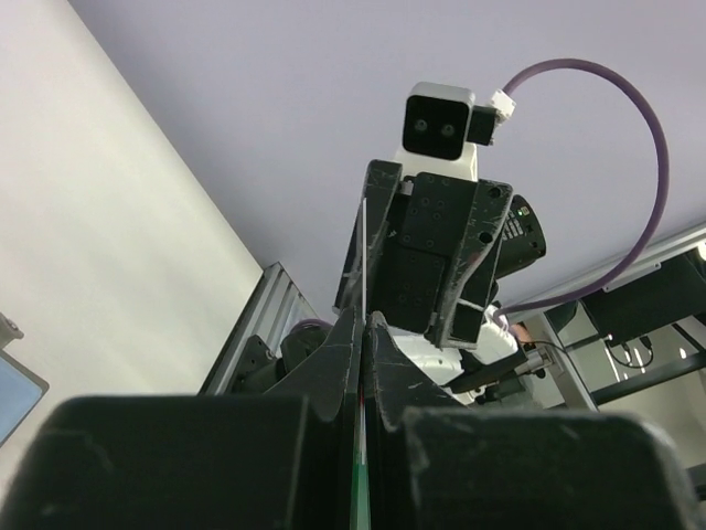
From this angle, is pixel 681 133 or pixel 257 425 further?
pixel 681 133

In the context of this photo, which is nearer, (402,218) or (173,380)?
(402,218)

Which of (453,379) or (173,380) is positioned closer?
(173,380)

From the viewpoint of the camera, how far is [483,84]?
0.65 meters

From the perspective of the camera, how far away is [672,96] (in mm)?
651

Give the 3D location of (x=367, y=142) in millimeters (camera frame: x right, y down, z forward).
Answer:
(15, -198, 697)

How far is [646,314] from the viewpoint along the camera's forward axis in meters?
0.89

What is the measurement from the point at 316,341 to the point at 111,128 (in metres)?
0.37

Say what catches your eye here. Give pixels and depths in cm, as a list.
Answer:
- card (364,254): 23.1 cm

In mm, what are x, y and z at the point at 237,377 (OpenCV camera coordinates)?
(-147, 135, 523)

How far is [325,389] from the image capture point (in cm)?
8.0

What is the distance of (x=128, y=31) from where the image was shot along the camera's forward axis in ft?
2.06

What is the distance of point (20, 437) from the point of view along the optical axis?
0.29 meters

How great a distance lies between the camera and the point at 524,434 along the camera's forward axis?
3.2cm

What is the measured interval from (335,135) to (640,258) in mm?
602

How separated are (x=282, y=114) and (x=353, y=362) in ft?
2.12

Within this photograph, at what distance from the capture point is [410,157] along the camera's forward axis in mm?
286

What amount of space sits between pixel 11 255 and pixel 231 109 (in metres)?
0.41
